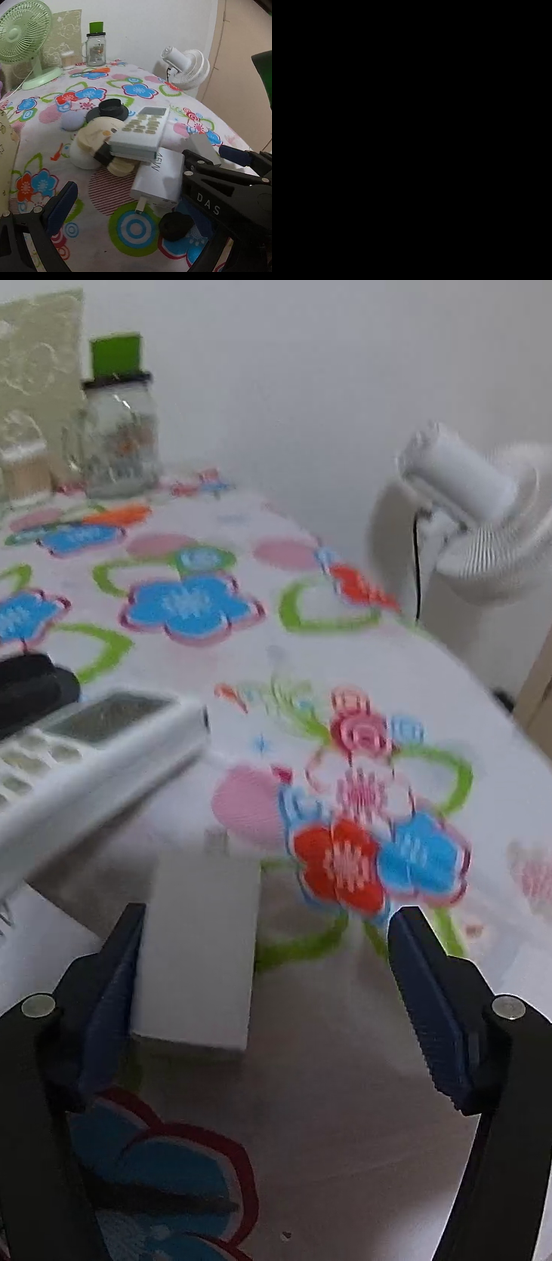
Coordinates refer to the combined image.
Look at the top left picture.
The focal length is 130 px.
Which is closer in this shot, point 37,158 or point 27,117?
point 37,158

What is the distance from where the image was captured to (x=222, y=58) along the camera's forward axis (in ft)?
2.500

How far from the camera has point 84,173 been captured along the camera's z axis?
133 mm

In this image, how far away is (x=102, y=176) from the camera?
5.26 inches

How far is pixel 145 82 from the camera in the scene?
32.9 centimetres

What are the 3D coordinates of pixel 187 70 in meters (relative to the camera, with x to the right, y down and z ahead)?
(0.286, -0.370, 0.611)

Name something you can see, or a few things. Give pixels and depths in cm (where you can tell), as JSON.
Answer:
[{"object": "white fan", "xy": [188, 66], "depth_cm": 60.4}, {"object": "black hat", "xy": [111, 109], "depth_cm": 20.2}, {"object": "flowered cloth", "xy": [106, 83], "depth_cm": 30.5}, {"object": "green lid", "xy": [96, 27]}, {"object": "mint-green wire-grilled desk fan", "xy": [21, 33]}]

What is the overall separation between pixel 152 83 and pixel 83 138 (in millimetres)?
271

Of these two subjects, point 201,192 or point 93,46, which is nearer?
point 201,192

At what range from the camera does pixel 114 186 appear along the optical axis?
0.127m

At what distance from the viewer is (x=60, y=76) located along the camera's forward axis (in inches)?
13.93

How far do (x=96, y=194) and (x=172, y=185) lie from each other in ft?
0.251

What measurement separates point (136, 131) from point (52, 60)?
0.564 metres

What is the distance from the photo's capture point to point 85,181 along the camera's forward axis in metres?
0.126

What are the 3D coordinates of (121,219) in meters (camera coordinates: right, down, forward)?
(-0.013, 0.079, 0.103)

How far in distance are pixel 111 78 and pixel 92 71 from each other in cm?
10.6

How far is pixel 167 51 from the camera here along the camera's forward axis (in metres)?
0.569

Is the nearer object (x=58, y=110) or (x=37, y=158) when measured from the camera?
(x=37, y=158)
